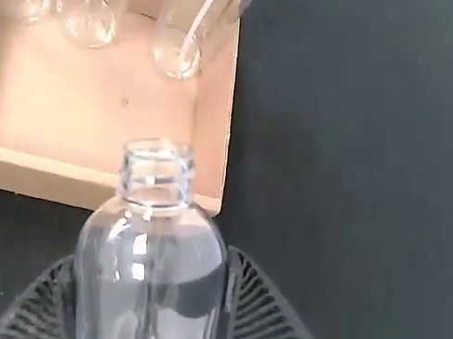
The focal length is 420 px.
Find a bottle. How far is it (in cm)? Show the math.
Location: (91, 10)
Edges: (59, 16), (121, 16)
Apparent span = 121 - 59 = 62 px
Actual span: about 3.8 cm
Depth = focal length * actual span / apparent span = 420 * 3.8 / 62 = 25.7 cm
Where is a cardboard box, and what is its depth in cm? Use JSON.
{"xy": [6, 106], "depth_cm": 23.8}
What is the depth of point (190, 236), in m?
0.112
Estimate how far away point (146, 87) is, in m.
0.268
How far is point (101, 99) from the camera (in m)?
0.256
